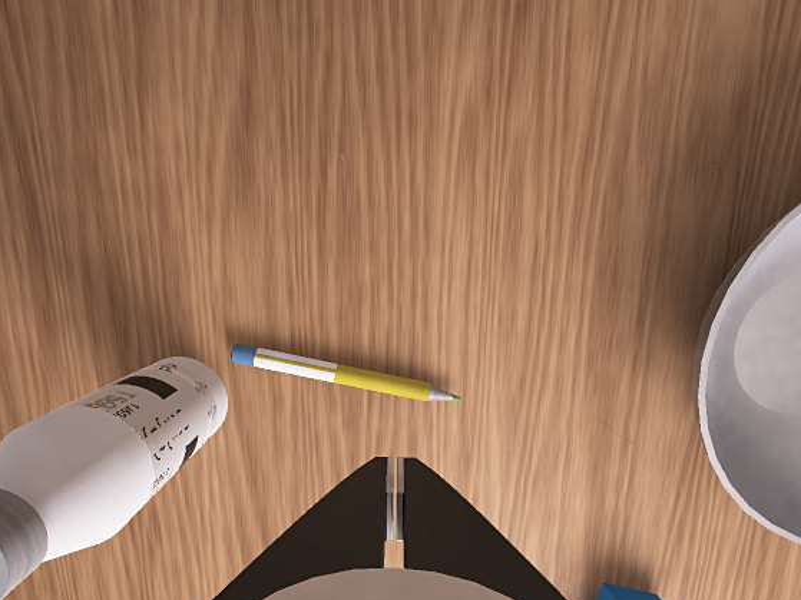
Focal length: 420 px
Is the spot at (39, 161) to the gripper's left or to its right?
left

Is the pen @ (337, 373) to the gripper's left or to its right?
left

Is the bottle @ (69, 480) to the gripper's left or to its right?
left

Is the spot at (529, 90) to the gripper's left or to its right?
right

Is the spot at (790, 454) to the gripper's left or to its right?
right

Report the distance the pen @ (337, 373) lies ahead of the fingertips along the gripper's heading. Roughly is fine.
roughly 8 centimeters

